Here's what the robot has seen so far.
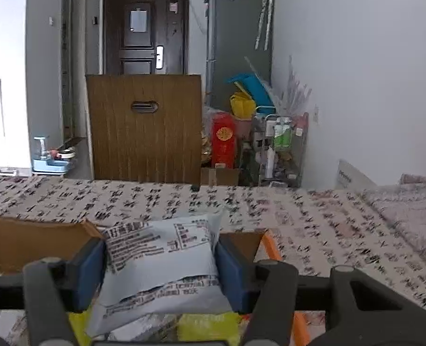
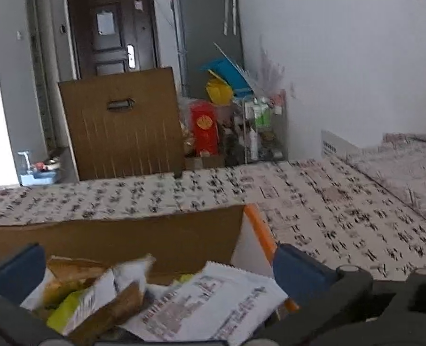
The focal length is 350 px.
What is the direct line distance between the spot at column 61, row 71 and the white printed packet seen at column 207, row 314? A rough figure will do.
approximately 4.2 meters

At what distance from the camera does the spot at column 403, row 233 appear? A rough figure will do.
approximately 0.4 meters

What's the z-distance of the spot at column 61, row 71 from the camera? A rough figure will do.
approximately 3.8 meters

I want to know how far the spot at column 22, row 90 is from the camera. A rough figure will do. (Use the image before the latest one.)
approximately 2.4 meters

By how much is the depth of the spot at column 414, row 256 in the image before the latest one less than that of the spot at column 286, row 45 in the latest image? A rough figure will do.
1.4 meters

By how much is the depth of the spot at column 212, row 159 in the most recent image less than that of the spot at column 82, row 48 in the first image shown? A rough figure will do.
1.8 meters

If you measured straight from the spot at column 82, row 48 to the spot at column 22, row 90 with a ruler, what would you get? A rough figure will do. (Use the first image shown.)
approximately 1.5 meters

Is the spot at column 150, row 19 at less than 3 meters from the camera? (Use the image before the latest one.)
nope

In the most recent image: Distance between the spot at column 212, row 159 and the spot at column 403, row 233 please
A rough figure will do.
approximately 1.5 meters

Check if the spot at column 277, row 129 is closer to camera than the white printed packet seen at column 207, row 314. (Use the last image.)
nope

